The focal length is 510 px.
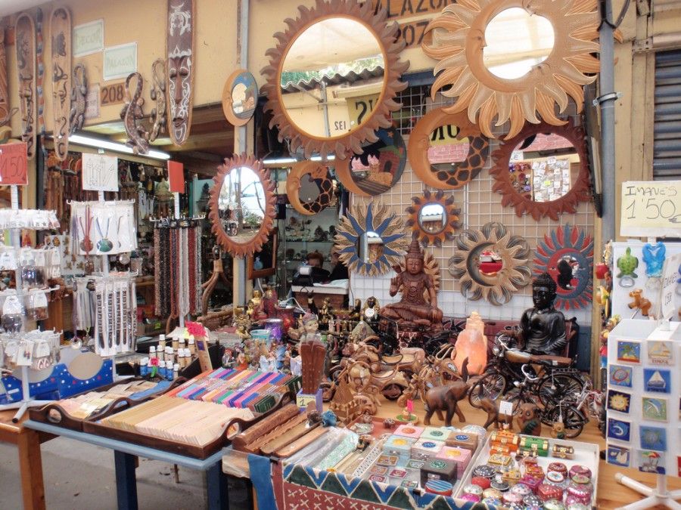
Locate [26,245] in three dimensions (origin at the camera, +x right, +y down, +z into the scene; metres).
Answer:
(-3.30, -0.10, 5.32)

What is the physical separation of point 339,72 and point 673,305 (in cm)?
263

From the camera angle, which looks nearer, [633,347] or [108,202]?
[633,347]

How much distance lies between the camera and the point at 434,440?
80.1 inches

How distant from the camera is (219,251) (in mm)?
5219

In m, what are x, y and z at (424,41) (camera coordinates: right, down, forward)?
(0.56, -1.43, 3.37)

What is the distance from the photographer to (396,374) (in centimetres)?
274

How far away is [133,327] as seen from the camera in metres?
3.95

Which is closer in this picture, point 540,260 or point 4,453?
point 540,260

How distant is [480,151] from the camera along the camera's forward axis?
11.5 feet

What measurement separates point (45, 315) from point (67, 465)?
1211 mm

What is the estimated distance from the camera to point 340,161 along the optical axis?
3.91 meters

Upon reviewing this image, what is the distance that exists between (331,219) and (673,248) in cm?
415

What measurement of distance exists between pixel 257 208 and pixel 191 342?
1.21 meters

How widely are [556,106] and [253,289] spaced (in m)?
2.79

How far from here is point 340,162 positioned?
154 inches

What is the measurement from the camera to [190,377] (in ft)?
10.3

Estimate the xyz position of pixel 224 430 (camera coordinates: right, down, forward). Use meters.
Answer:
(-0.50, 0.76, 2.19)

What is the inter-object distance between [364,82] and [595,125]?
62.4 inches

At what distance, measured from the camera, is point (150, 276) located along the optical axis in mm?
6406

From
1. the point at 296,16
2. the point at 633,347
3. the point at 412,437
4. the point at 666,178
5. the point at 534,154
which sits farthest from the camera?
the point at 296,16

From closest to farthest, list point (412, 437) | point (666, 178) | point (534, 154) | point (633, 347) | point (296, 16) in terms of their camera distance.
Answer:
point (633, 347), point (412, 437), point (666, 178), point (534, 154), point (296, 16)

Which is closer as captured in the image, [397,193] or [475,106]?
[475,106]
